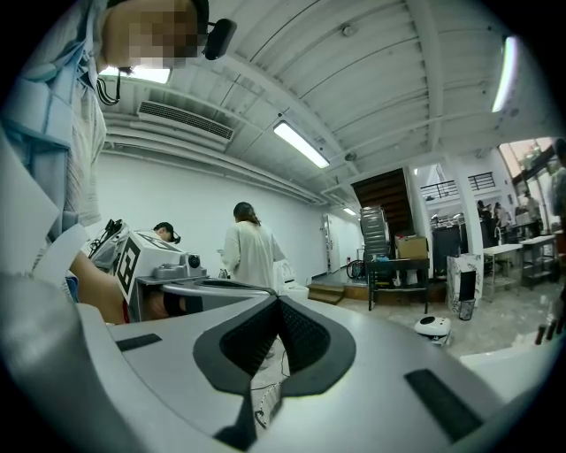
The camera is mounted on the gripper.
**At what distance from the camera does the spot at pixel (x=239, y=149) appear?
(A) 3.93 m
(B) 1.14 m
(C) 2.12 m**
C

**Can you tell me whether the spot at pixel (x=291, y=151) or the spot at pixel (x=294, y=165) is closer to the camera?
(A) the spot at pixel (x=294, y=165)
(B) the spot at pixel (x=291, y=151)**
B

**Order the spot at pixel (x=338, y=203) and the spot at pixel (x=392, y=165) by distance to the camera: which is closest?
(A) the spot at pixel (x=338, y=203)
(B) the spot at pixel (x=392, y=165)**
B

**Work out how far the spot at pixel (x=279, y=185) is from the camera's viewpoint.
(A) 2.74 m
(B) 5.31 m
(C) 1.41 m
(D) 10.29 m**
A

